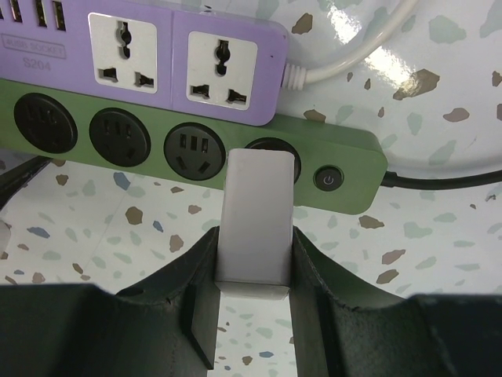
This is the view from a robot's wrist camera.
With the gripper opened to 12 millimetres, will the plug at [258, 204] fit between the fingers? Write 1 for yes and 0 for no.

0

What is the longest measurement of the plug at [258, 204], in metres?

I'd say 0.065 metres.

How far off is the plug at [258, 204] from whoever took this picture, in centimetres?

Its depth is about 13.3 centimetres.

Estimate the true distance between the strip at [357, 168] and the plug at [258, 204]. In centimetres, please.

About 7.4 centimetres apart.

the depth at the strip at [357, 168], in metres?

The depth is 0.176 metres.

